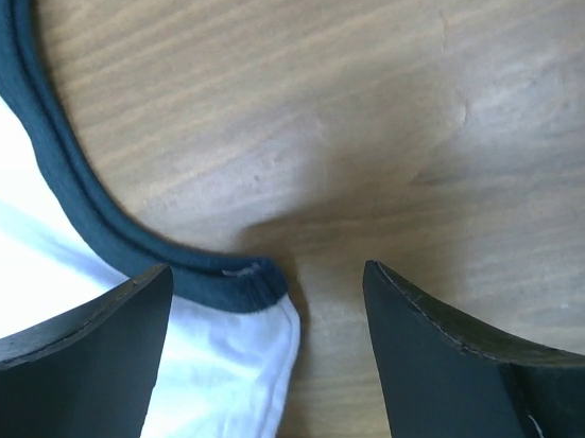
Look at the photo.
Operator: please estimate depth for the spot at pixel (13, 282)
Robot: about 8.2 inches
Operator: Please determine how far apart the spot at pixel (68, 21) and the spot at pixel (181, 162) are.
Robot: about 3.1 inches
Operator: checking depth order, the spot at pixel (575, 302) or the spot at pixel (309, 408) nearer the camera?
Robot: the spot at pixel (575, 302)
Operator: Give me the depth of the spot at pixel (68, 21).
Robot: about 6.9 inches
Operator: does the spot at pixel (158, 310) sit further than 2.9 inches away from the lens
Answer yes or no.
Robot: yes
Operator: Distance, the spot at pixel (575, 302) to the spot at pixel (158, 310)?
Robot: about 5.5 inches
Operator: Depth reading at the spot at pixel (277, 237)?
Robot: about 6.7 inches
